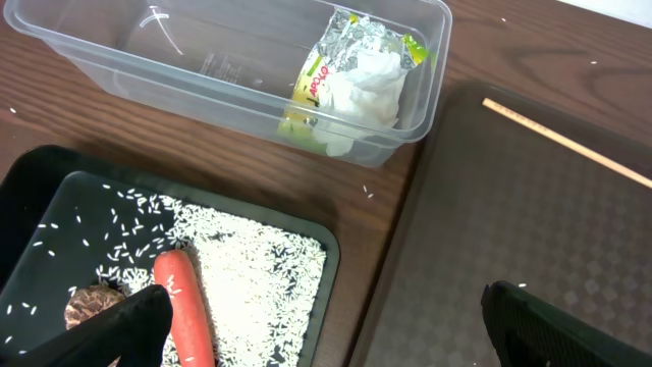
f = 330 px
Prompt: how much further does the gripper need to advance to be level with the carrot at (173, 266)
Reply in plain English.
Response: 5.2 in or so.

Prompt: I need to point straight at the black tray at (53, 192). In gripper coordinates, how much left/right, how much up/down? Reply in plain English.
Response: Move 9.6 in left and 2.4 in down.

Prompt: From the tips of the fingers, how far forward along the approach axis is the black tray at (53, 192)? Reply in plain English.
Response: Still 7.3 in.

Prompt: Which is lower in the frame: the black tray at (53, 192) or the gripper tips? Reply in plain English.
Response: The gripper tips are lower in the frame.

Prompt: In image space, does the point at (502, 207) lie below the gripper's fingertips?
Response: No.

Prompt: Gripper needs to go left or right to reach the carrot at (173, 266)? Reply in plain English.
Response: Going by the photo, left.

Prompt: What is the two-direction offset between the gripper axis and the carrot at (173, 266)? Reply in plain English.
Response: Go 4.8 in left and 3.9 in down.

